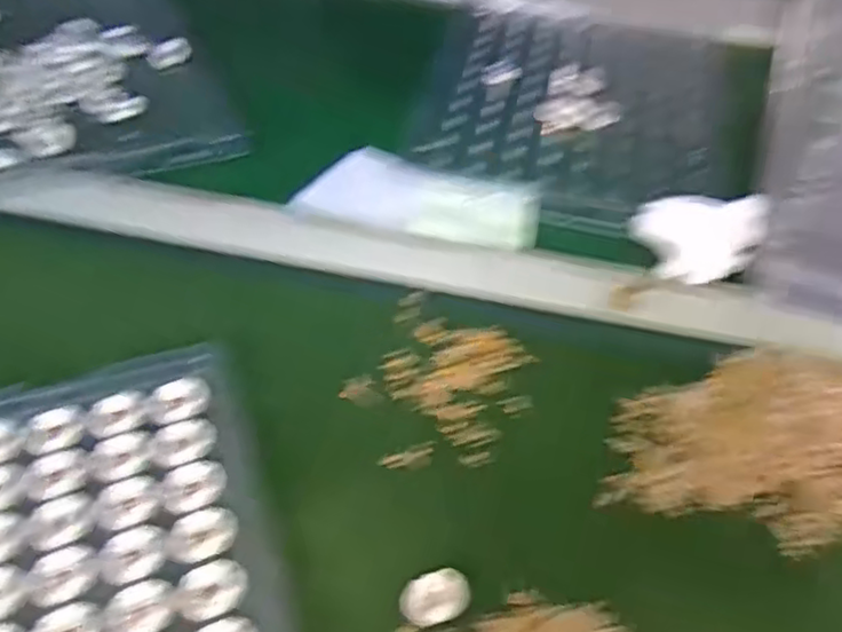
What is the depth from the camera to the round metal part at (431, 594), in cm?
36.7
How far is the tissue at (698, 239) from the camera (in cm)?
54.6
